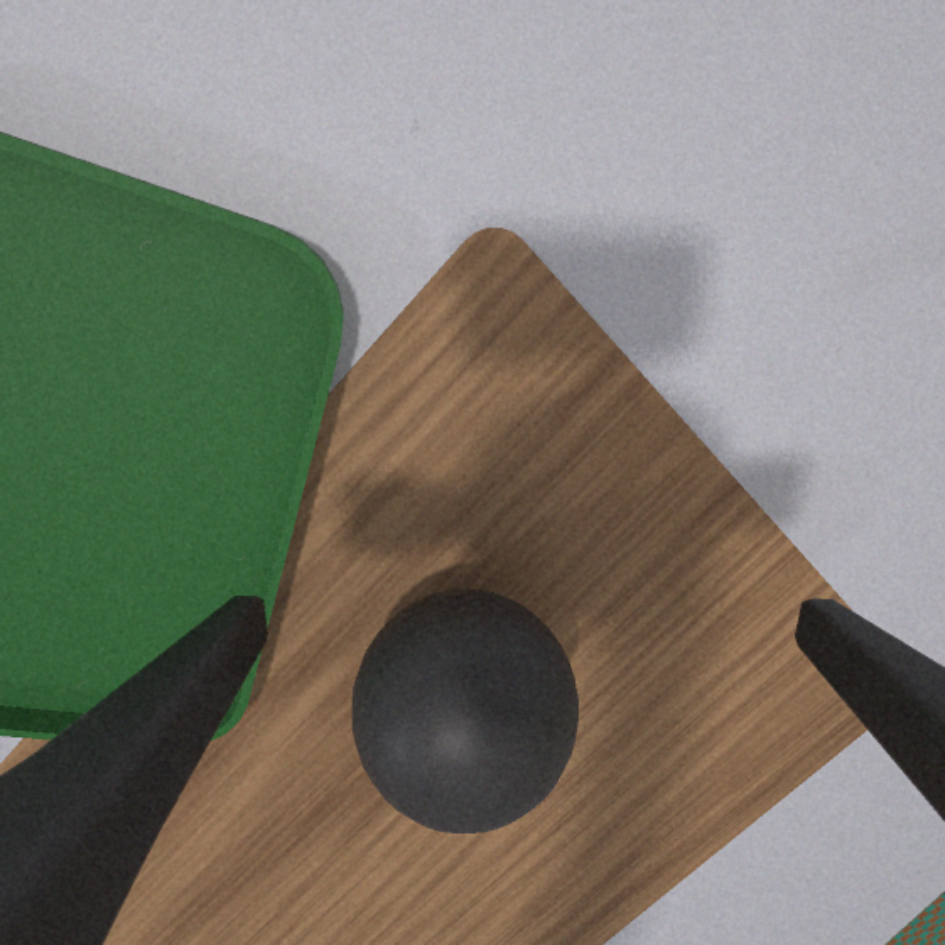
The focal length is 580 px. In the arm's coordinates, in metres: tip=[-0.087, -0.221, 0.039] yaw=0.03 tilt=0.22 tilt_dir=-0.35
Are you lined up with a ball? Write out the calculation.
Ball: pixel (464, 711)
Where the gripper would land: (454, 454)
Error right in the picture ≈ -0.007 m
Error up in the picture ≈ -0.045 m
Picture right, in the arm's axes = (cos(yaw), sin(yaw)) = (cos(0.03), sin(0.03)) = (1.000, 0.030)
Picture up, in the arm's axes = (-sin(yaw), cos(yaw)) = (-0.030, 1.000)
Move = error right × picture right + error up × picture up = -0.007 × (1.000, 0.030) + (-0.045) × (-0.030, 1.000) = (-0.006, -0.045) m
Target = tip + move = (-0.087, -0.221) + (-0.006, -0.045) = (-0.093, -0.266) m
Length of the move = √((-0.006)² + (-0.045)²) = 0.045 m
Lined up (within 0.02 m)? 0.045 ≥ 0.02, so no
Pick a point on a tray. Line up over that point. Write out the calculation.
Tray: pixel (142, 422)
Where the gripper would land: (454, 454)
Error right in the picture ≈ -0.085 m
Error up in the picture ≈ 0.016 m
Picture right, in the arm's axes = (cos(yaw), sin(yaw)) = (cos(0.03), sin(0.03)) = (1.000, 0.030)
Picture up, in the arm's axes = (-sin(yaw), cos(yaw)) = (-0.030, 1.000)
Move = error right × picture right + error up × picture up = -0.085 × (1.000, 0.030) + 0.016 × (-0.030, 1.000) = (-0.085, 0.013) m
Target = tip + move = (-0.087, -0.221) + (-0.085, 0.013) = (-0.172, -0.208) m
Length of the move = √((-0.085)² + 0.013²) = 0.086 m
Already lined up (within 0.02 m)? 0.086 ≥ 0.02, so no
